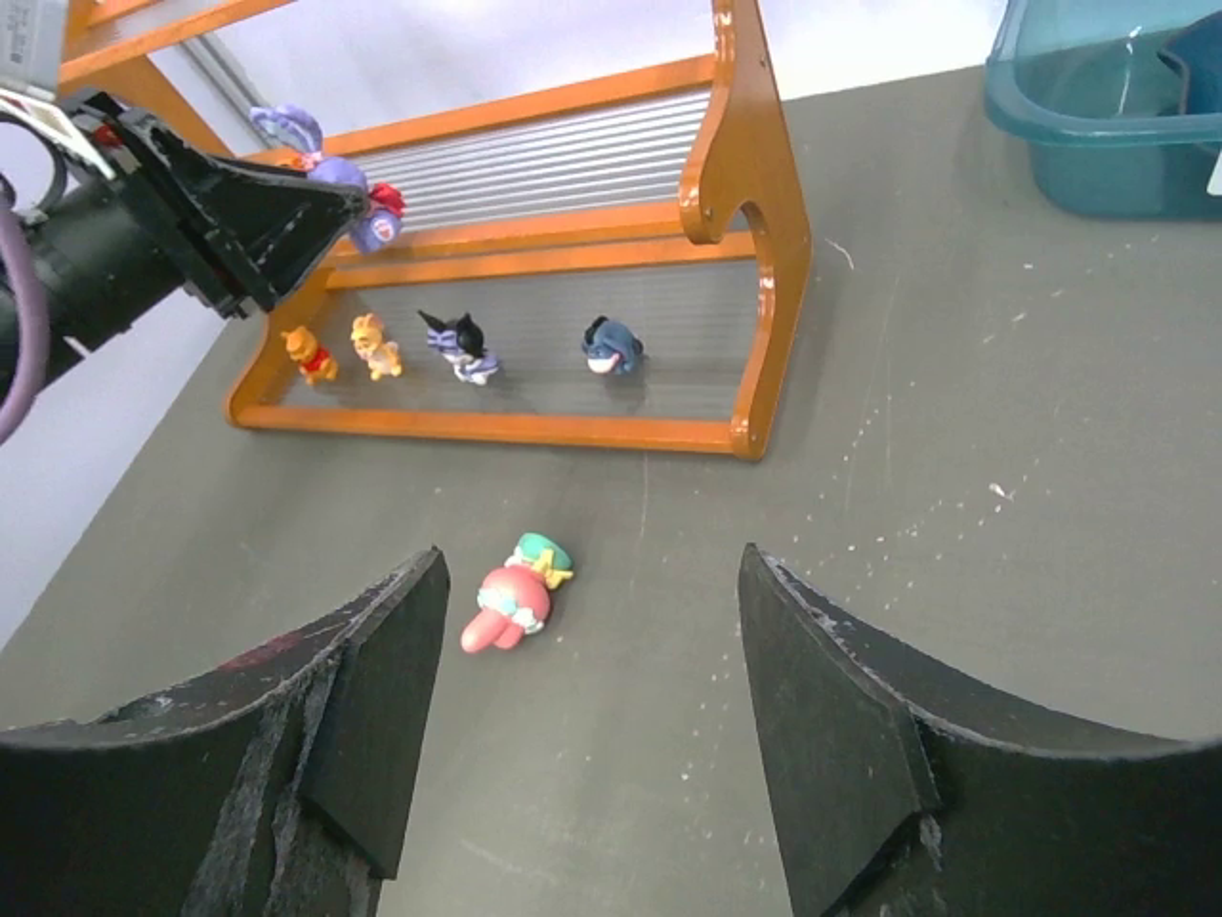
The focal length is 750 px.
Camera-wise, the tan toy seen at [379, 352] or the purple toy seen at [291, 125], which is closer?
The purple toy sits closer.
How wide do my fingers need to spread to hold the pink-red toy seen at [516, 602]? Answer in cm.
Somewhere near 4.2 centimetres.
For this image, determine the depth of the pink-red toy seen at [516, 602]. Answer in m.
The pink-red toy seen at [516, 602] sits about 0.424 metres away.
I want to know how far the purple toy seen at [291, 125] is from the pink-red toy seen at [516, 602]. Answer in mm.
Roughly 283 millimetres in a straight line.
